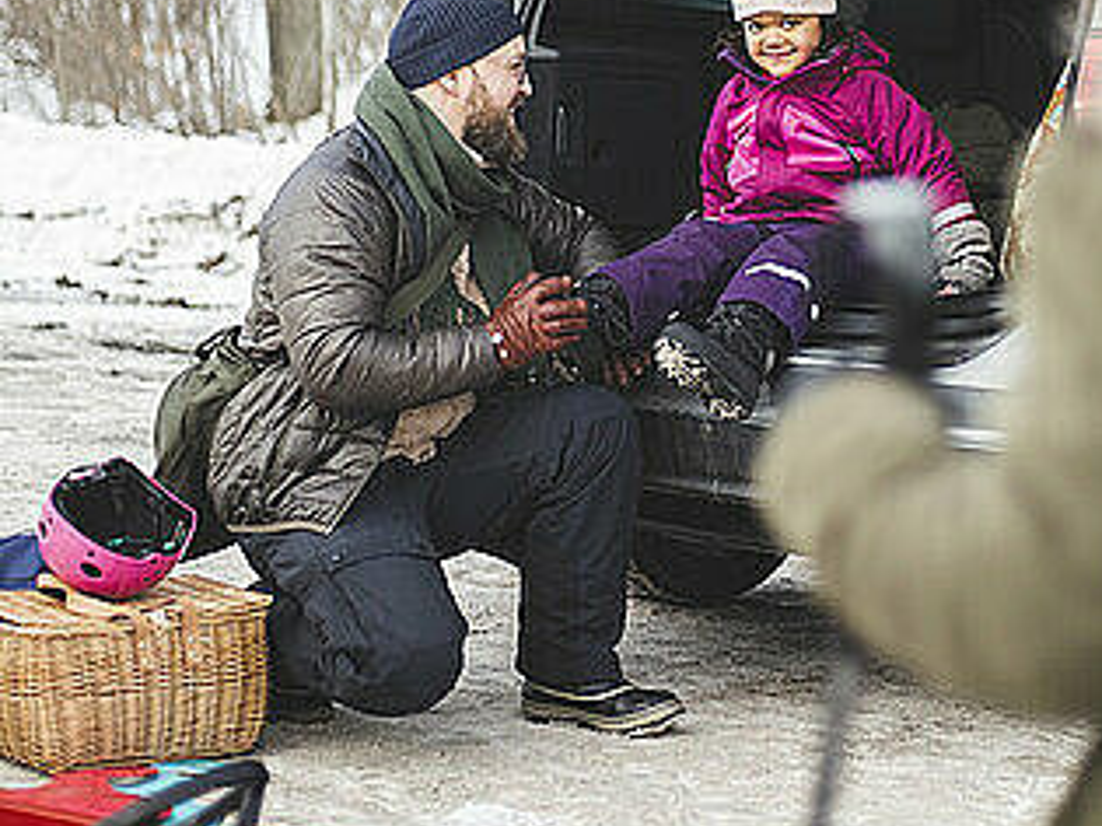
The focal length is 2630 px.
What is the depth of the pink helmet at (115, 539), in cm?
437.9
